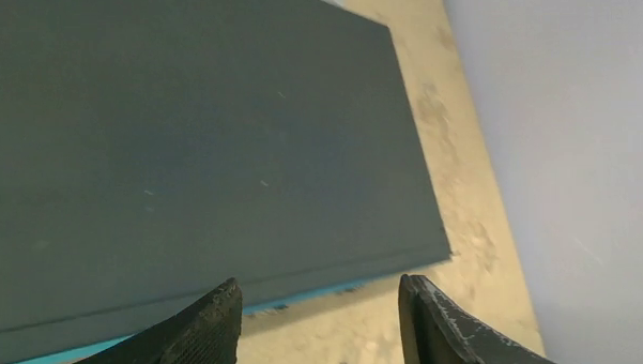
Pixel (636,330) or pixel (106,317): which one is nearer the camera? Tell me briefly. Of pixel (636,330) and pixel (106,317), the one in front from the camera's view is pixel (106,317).
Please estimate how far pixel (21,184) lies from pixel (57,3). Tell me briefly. The estimated distance from pixel (57,3) to pixel (21,184) is 0.12 m.
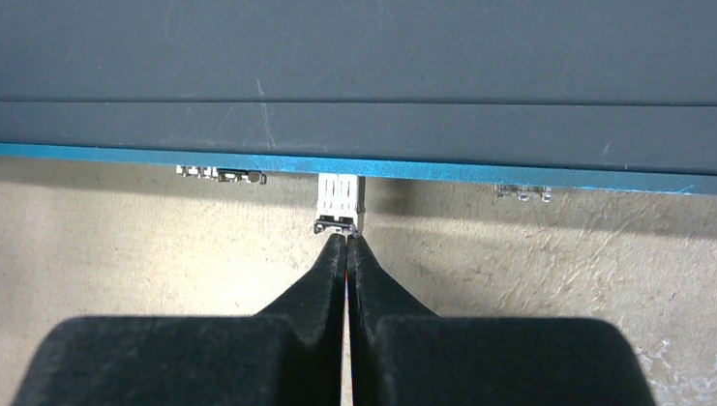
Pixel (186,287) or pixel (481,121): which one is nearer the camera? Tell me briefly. Of pixel (186,287) and pixel (481,121), the one in front from the camera's view is pixel (481,121).
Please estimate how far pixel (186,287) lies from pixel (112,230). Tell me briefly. The estimated distance from pixel (112,230) to pixel (186,287) is 0.05 m.
